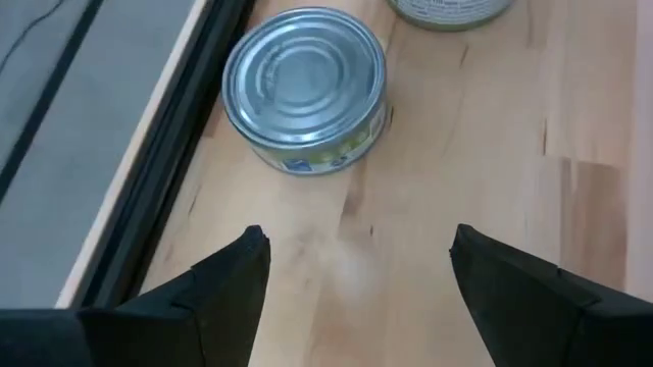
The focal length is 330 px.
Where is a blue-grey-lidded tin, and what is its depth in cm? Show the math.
Position in the image: (304, 74)
Endpoints: (222, 93), (385, 88)
Apparent size = sqrt((385 - 222)^2 + (93 - 88)^2) = 163 px
True size ≈ 8.1 cm
Depth = focal length * true size / apparent size = 330 * 8.1 / 163 = 16.4 cm
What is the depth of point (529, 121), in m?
0.18
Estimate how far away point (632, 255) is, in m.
0.15
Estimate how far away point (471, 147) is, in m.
0.18
